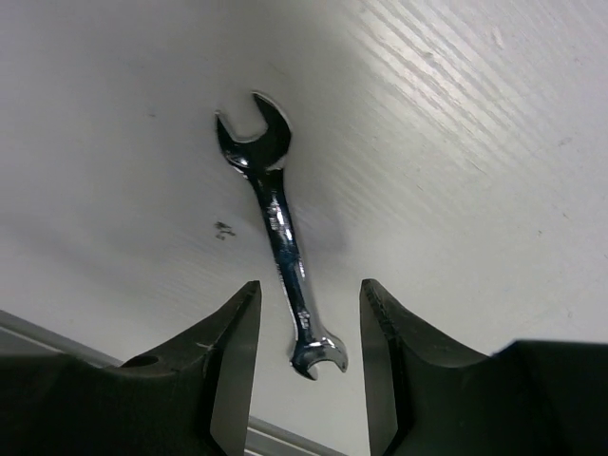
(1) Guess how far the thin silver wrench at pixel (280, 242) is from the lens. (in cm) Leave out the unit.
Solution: 17
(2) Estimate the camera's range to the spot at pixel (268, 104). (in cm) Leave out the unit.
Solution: 13
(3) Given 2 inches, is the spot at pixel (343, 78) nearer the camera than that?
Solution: No.
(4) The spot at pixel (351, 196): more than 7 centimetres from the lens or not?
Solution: Yes.
